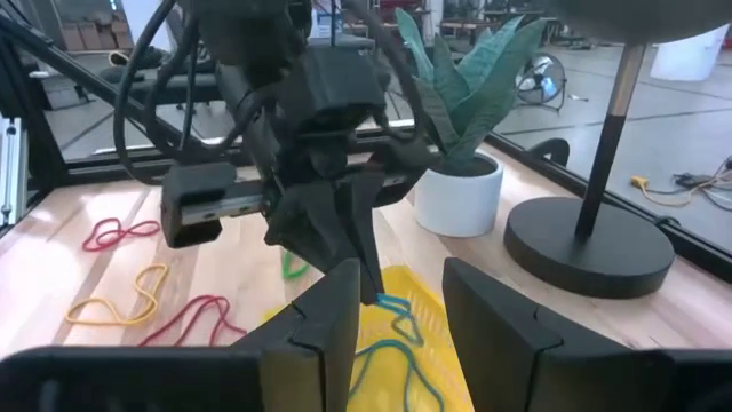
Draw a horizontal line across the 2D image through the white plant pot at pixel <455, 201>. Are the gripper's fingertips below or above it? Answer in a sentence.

The gripper's fingertips appear below the white plant pot at pixel <455, 201> in the 2D image.

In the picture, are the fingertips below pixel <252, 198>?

Yes.

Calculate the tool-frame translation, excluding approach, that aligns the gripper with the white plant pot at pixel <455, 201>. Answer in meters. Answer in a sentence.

The alignment correction needed for the white plant pot at pixel <455, 201> in the tool frame is 0.084 m to the right and 0.079 m down.

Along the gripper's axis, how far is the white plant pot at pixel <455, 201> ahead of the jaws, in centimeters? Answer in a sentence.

The remaining forward travel before the fingers are even with the white plant pot at pixel <455, 201> is 28.6 cm.

